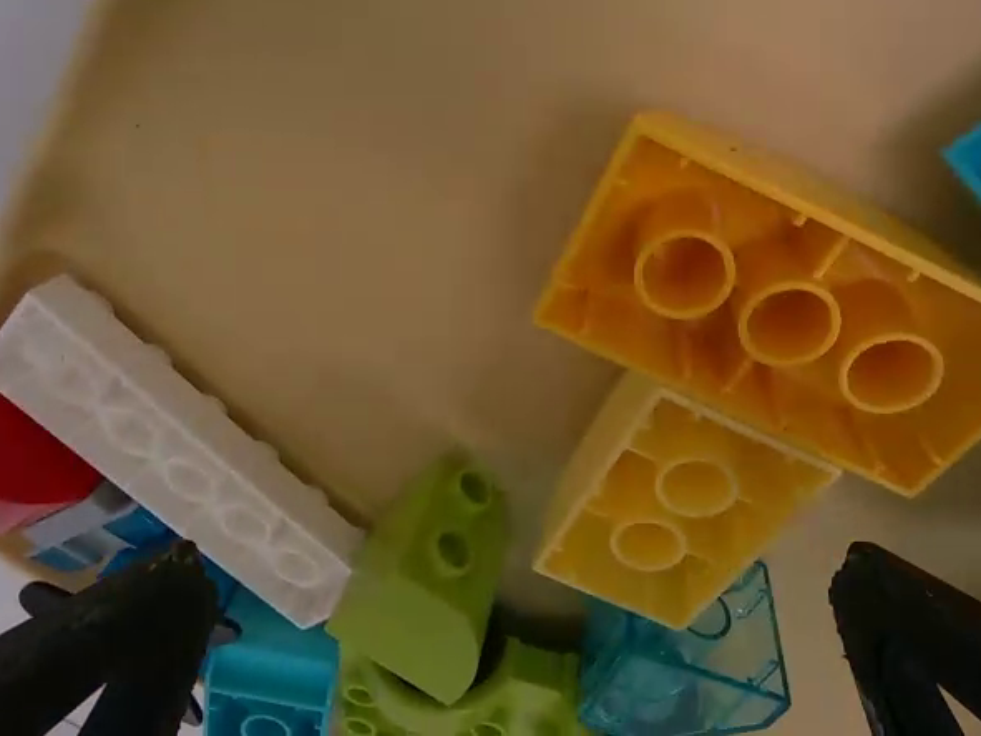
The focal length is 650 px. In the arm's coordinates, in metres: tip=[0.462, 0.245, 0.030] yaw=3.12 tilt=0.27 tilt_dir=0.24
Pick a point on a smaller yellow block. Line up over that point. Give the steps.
Smaller yellow block: pixel (716, 545)
Going straight down, the gripper lands at: (572, 409)
Gap right in the image ≈ 0.029 m
Gap up in the image ≈ -0.011 m
Image right, in the arm's axes = (cos(yaw), sin(yaw)) = (cos(3.12), sin(3.12)) = (-1.000, 0.022)
Image up, in the arm's axes = (-sin(yaw), cos(yaw)) = (-0.022, -1.000)
Move = gap right × image right + gap up × image up = 0.029 × (-1.000, 0.022) + (-0.011) × (-0.022, -1.000) = (-0.029, 0.012) m
New position = tip + move = (0.462, 0.245) + (-0.029, 0.012) = (0.433, 0.257) m
Distance to move = √((-0.029)² + 0.012²) = 0.031 m
Lined up before moving (within 0.02 m)? 0.031 ≥ 0.02, so no
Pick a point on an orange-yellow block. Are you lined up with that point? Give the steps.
Orange-yellow block: pixel (752, 354)
Going straight down, the gripper lands at: (572, 409)
Gap right in the image ≈ 0.028 m
Gap up in the image ≈ 0.031 m
Image right, in the arm's axes = (cos(yaw), sin(yaw)) = (cos(3.12), sin(3.12)) = (-1.000, 0.022)
Image up, in the arm's axes = (-sin(yaw), cos(yaw)) = (-0.022, -1.000)
Move = gap right × image right + gap up × image up = 0.028 × (-1.000, 0.022) + 0.031 × (-0.022, -1.000) = (-0.029, -0.030) m
New position = tip + move = (0.462, 0.245) + (-0.029, -0.030) = (0.433, 0.215) m
Distance to move = √((-0.029)² + (-0.030)²) = 0.042 m
Lined up (within 0.02 m)? 0.042 ≥ 0.02, so no
